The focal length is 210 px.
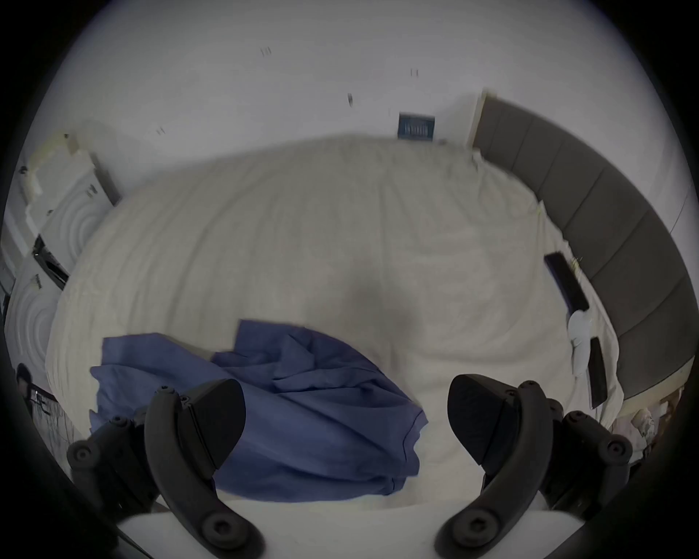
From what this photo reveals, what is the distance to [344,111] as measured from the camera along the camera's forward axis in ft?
2.333

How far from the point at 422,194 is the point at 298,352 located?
435 millimetres

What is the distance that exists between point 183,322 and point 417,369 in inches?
14.93

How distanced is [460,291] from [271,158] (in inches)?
27.78

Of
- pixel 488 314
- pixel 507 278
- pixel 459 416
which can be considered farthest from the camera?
pixel 507 278

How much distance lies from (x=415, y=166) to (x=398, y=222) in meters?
0.292

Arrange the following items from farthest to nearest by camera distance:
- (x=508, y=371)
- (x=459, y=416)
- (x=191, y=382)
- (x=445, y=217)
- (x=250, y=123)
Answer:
(x=250, y=123), (x=445, y=217), (x=508, y=371), (x=191, y=382), (x=459, y=416)

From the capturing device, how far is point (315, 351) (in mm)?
253

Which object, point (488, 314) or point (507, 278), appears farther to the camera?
point (507, 278)

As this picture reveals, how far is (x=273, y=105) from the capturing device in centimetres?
65.1

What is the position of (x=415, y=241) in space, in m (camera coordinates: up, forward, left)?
(0.071, 0.367, -0.122)

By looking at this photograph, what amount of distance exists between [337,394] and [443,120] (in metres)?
1.114

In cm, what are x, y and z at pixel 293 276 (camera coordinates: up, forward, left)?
(0.5, 32.8, 9.0)

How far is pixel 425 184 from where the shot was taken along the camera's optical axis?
48.3cm

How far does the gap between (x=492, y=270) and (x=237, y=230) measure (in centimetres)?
51.5

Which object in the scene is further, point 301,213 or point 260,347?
point 301,213

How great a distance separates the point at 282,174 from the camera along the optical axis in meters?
0.528

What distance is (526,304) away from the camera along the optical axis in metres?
0.285

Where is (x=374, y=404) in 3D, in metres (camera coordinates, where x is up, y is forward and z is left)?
(-0.135, 0.197, -0.027)

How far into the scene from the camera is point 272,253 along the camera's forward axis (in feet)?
1.170

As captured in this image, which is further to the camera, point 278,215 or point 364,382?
point 278,215

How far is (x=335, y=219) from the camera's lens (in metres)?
0.403

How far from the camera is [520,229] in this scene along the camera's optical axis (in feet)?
1.259
